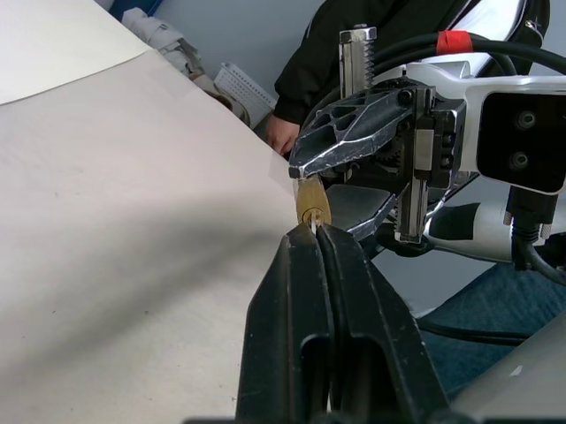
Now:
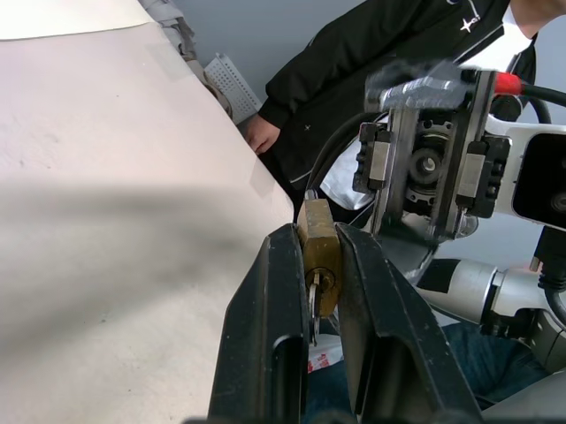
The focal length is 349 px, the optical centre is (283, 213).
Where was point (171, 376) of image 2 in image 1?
[215, 354]
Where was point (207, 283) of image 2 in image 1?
[239, 272]
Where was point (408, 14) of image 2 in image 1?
out of view
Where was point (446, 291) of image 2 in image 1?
[471, 237]
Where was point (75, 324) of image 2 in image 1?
[123, 317]
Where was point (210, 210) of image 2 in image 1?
[232, 207]
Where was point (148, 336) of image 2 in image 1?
[189, 321]
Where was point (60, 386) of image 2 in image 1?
[119, 367]
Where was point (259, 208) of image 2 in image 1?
[283, 197]
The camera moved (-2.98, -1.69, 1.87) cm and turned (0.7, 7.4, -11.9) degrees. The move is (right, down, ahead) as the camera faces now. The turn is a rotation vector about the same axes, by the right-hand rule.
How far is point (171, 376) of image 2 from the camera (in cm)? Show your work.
In image 1: (215, 354)
Lens distortion: small
With the camera's turn undone = (215, 354) rotated by (-0.7, -7.4, 11.9) degrees = (137, 342)
Disparity in x = 137 − 171 = -34 px
Pixels from centre = 137 − 283 = -146 px
Depth = (focal length × move right − pixels from centre × move ahead) ÷ disparity = (349 × (-2.98) − (-146) × 1.87) ÷ (-34) = (-1040.02 − (-273.02)) ÷ (-34) = -767 ÷ (-34) = 22.6 cm
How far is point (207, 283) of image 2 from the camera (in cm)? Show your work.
In image 1: (239, 272)
Lens distortion: small
With the camera's turn undone = (239, 272) rotated by (-0.7, -7.4, 11.9) degrees = (180, 263)
Disparity in x = 180 − 207 = -27 px
Pixels from centre = 180 − 283 = -103 px
Depth = (focal length × move right − pixels from centre × move ahead) ÷ disparity = (349 × (-2.98) − (-103) × 1.87) ÷ (-27) = (-1040.02 − (-192.61)) ÷ (-27) = -847.41 ÷ (-27) = 31.4 cm
